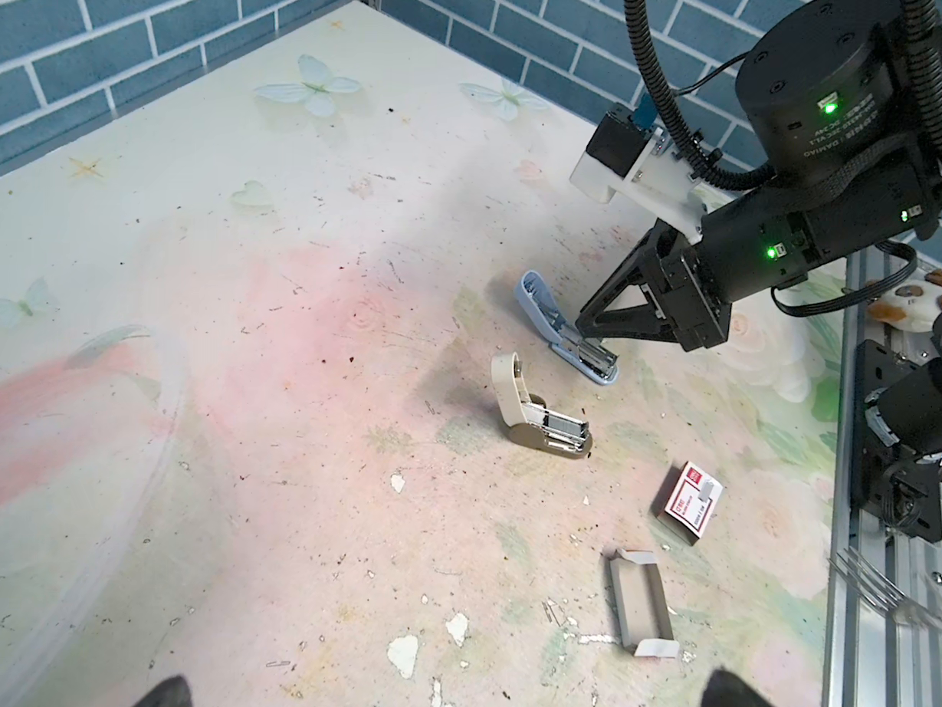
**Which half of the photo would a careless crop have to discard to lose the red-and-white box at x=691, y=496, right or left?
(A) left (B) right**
(B)

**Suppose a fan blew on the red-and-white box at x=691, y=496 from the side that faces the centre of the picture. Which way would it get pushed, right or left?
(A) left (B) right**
(B)

